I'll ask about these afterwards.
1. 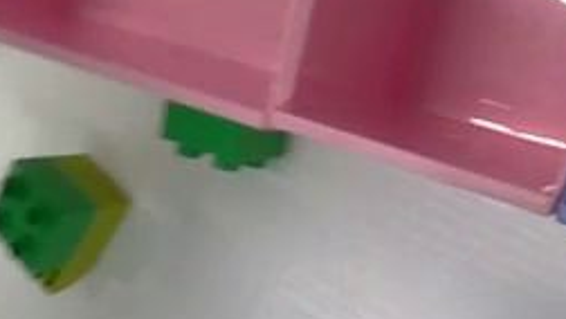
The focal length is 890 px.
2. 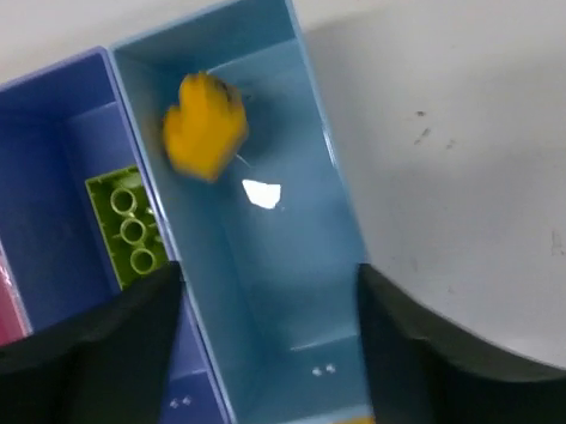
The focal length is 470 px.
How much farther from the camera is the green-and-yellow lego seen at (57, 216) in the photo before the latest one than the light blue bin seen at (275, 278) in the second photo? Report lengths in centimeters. 6.8 cm
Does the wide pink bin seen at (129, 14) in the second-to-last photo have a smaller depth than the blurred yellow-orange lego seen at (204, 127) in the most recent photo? No
